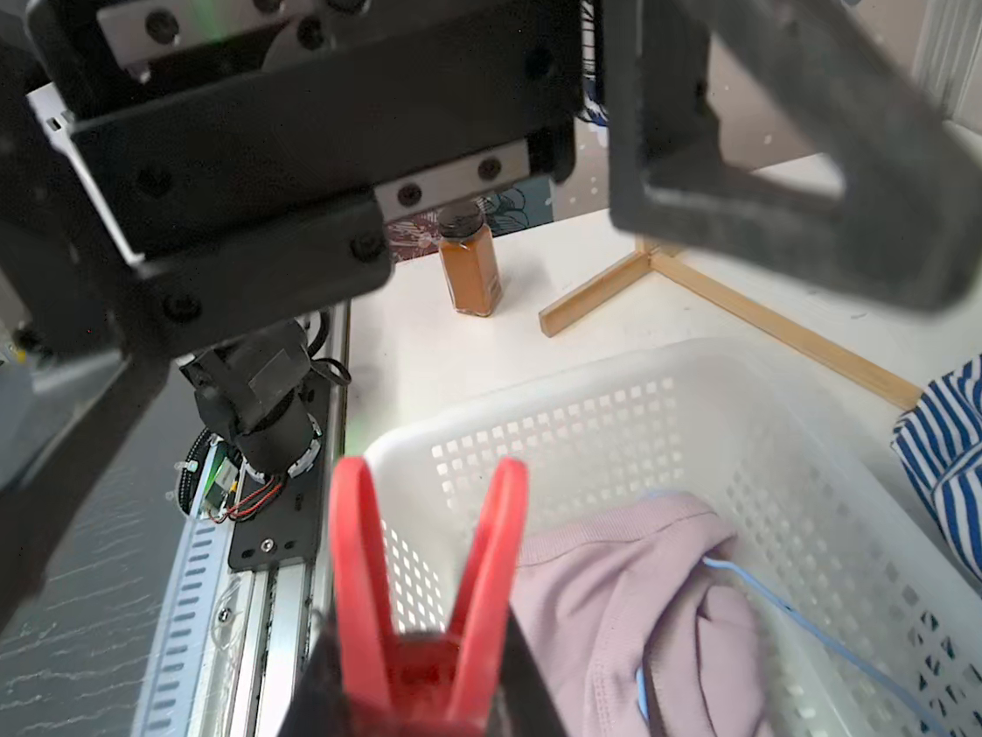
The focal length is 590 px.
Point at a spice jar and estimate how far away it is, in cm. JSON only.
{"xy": [459, 257], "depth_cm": 57.6}
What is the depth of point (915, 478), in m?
0.38
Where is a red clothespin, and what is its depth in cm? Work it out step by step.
Pixel: (419, 684)
Opposite edges: (338, 637), (504, 637)
Apparent size = 504 - 338 = 166 px
Real size ≈ 2.3 cm
Distance from the camera = focal length * real size / apparent size = 590 * 2.3 / 166 = 8.2 cm
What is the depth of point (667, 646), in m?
0.32
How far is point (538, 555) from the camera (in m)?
0.37
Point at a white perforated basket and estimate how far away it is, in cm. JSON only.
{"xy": [704, 417], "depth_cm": 39.9}
